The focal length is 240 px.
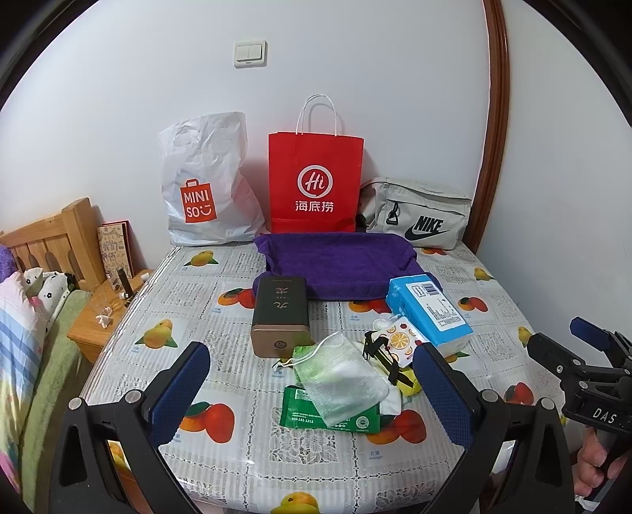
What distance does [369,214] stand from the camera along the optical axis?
25.30 inches

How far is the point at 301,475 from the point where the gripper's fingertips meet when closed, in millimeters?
205

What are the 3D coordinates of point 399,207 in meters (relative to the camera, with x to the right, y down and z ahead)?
(0.234, -0.181, 0.606)

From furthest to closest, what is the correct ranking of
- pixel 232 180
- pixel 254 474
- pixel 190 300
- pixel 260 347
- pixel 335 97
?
pixel 335 97
pixel 232 180
pixel 190 300
pixel 260 347
pixel 254 474

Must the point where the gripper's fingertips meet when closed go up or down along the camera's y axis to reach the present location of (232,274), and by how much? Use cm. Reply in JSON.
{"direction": "up", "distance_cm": 3.5}

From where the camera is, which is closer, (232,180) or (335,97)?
(232,180)

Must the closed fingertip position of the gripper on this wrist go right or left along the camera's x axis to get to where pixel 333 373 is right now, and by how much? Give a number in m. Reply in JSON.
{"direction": "right", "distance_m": 0.029}

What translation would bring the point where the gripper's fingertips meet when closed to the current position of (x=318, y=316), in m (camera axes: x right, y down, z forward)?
(0.011, 0.039, 0.291)

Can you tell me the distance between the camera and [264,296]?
0.362 meters

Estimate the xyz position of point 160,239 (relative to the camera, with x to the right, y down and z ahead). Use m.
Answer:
(-0.543, -0.127, 0.746)

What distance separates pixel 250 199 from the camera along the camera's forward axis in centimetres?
56.7

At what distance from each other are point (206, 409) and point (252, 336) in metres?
0.121

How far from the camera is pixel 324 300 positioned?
453 millimetres

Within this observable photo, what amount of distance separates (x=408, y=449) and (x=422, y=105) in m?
0.832

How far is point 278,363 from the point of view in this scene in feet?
1.098

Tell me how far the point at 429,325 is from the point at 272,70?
715 mm

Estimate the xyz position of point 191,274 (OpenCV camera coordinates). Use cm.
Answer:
(-26.8, 0.0, 49.3)

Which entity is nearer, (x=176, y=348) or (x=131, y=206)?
(x=176, y=348)

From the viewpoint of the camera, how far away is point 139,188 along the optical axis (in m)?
0.631

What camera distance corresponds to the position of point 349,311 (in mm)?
435

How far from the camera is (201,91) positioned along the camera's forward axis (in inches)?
19.37

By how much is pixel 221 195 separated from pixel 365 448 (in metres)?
0.534

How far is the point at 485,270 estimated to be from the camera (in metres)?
0.590

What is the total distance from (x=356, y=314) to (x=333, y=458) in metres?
0.255

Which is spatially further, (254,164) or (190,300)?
(254,164)

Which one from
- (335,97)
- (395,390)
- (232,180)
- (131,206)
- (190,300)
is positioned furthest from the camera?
(131,206)

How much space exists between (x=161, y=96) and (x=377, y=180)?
27.57 inches
